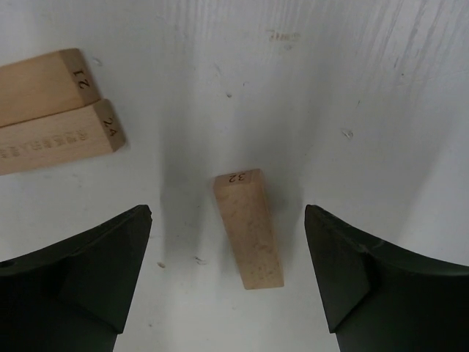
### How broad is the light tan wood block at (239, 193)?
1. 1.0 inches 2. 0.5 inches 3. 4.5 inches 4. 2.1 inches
1

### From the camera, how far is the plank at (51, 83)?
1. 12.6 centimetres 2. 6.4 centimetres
1

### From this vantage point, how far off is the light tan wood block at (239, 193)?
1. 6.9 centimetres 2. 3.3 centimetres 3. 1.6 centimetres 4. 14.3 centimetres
4

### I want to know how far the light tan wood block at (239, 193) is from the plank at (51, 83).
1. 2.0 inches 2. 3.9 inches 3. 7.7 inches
2

